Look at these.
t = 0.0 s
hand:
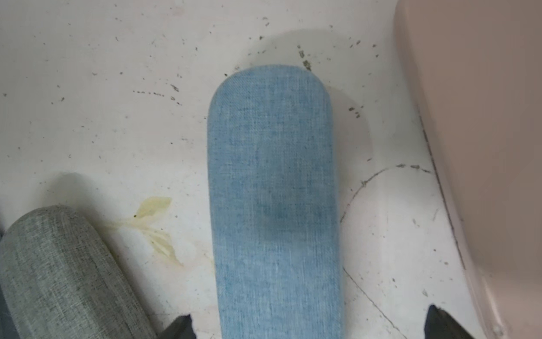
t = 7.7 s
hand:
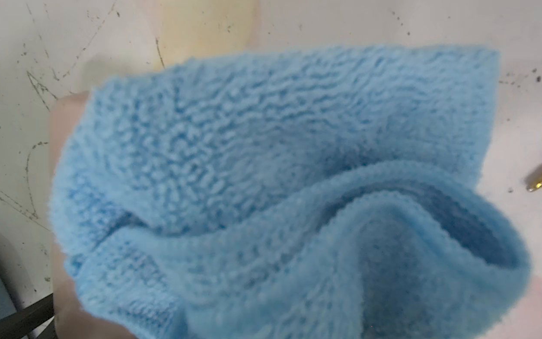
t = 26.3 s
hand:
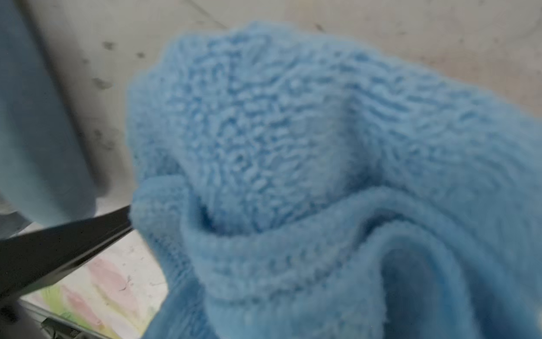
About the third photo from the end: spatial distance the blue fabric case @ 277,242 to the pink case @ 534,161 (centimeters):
10.7
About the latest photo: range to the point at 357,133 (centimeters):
5.9
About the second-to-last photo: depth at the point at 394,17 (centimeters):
12.4
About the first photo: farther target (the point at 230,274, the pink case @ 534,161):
point at 230,274
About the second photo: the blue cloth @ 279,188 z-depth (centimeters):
6.4
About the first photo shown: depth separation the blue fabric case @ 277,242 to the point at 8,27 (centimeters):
9.4
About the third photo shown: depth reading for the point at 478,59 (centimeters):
7.7
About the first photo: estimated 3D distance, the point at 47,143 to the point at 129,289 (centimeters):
11.0
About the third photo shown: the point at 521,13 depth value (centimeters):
6.7
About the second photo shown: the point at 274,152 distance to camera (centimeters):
6.2
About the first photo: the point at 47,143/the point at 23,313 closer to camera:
point at 23,313
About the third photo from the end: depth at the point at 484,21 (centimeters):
10.0
